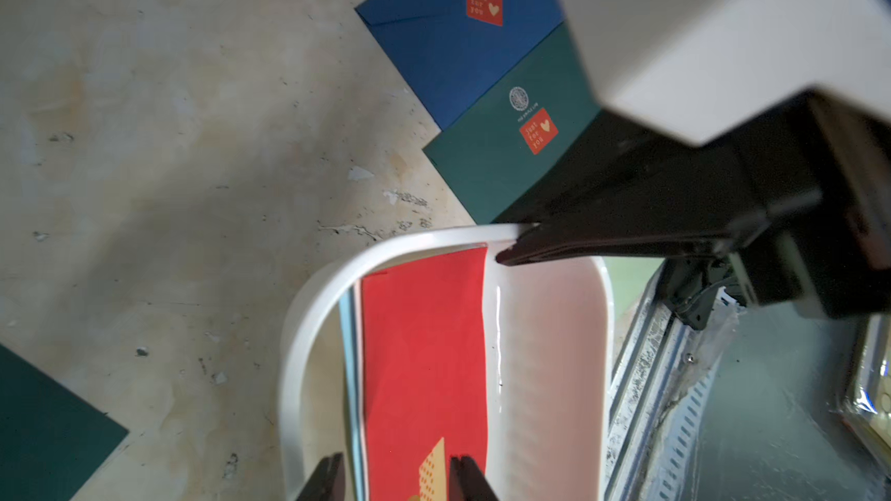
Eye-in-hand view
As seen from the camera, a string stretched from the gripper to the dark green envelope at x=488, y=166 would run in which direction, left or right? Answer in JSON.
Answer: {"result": "right"}
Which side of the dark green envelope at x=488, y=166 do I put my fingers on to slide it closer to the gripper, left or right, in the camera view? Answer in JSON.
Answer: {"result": "right"}
